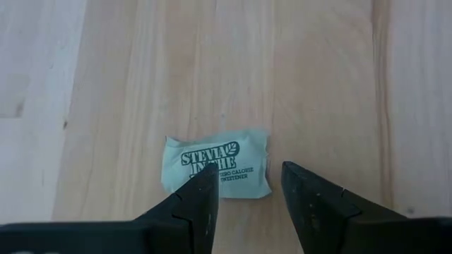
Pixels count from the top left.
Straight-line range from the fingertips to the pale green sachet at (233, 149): 1.2 centimetres.
